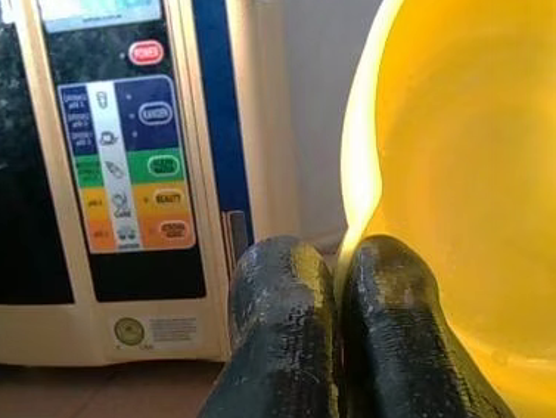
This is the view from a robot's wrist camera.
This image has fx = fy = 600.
How far is point (456, 250) from me, looking through this camera in inches? Digits only. Answer: 6.2
Is the gap between the camera and point (553, 34) smaller than 4.4 inches? Write 1 for yes and 0 for no. Answer: 0
is point (407, 319) further away than 1.4 inches from cam
Write 1 for yes and 0 for no. Answer: 1
From where the camera sits, does point (518, 148) lie nearer than point (289, 42)? Write 1 for yes and 0 for no. Answer: 1
Which is the closer of the two, point (550, 179) or point (211, 248)? Answer: point (550, 179)
distance point (553, 34) and point (407, 319)
(Unit: inches) Digits only. Answer: 5.0
